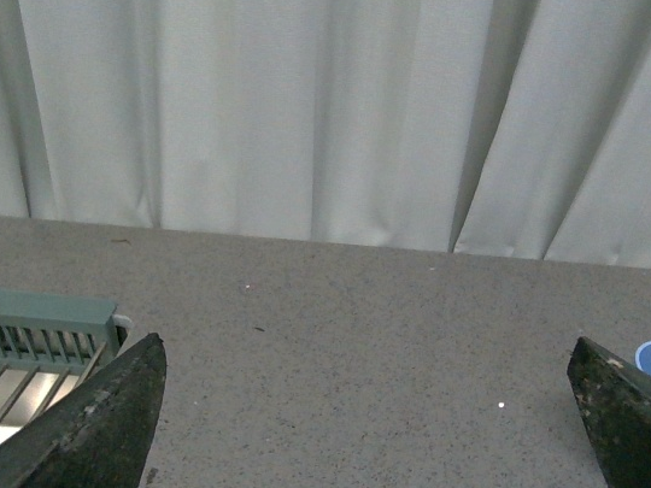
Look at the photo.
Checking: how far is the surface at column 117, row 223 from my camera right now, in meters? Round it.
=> Approximately 0.67 meters
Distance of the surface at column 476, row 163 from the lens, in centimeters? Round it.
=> Approximately 60 centimeters
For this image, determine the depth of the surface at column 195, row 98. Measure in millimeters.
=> Approximately 572 millimeters
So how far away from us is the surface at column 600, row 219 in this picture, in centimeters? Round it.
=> Approximately 62 centimeters
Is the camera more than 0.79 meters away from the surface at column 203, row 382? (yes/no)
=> No
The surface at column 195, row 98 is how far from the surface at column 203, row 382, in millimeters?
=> Approximately 331 millimeters
